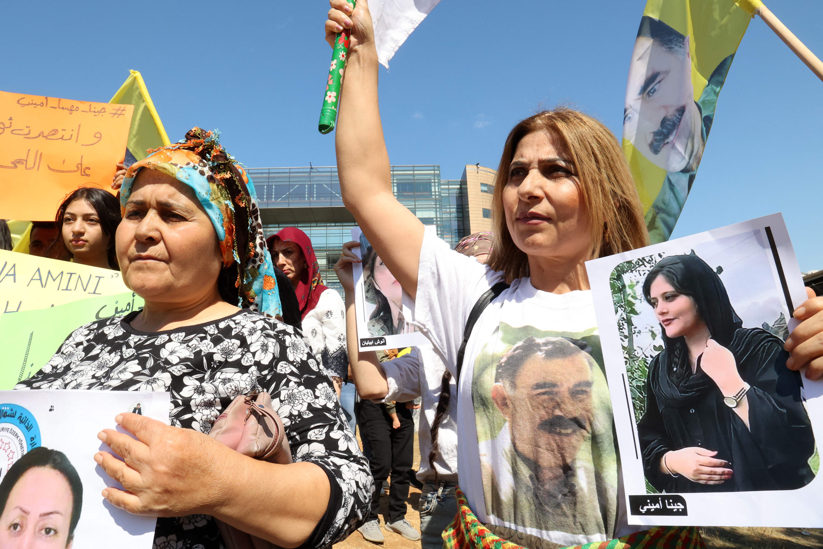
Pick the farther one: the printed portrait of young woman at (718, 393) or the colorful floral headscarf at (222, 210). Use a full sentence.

Of the printed portrait of young woman at (718, 393) and the colorful floral headscarf at (222, 210), the one farther from the camera is the colorful floral headscarf.

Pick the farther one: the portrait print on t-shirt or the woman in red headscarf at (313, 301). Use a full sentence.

Of the portrait print on t-shirt and the woman in red headscarf at (313, 301), the one farther from the camera is the woman in red headscarf.

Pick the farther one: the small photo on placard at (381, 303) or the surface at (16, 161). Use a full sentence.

Of the small photo on placard at (381, 303) and the surface at (16, 161), the one farther from the camera is the surface at (16, 161).

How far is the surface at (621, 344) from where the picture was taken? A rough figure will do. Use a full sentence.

The surface at (621, 344) appears at a camera distance of 0.84 metres.

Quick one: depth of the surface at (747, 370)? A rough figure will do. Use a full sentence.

From the viewpoint of this photo, the surface at (747, 370) is 0.78 metres away.

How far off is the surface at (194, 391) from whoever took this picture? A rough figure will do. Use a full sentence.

The estimated depth of the surface at (194, 391) from the camera is 0.89 metres.

